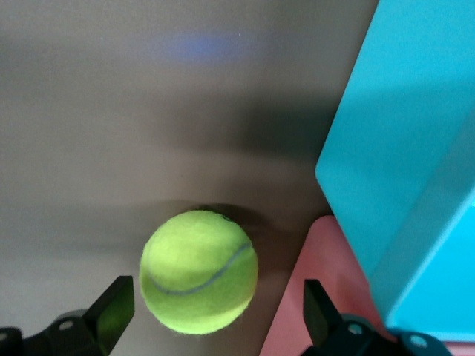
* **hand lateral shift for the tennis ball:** 0.009 m left
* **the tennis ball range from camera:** 0.136 m
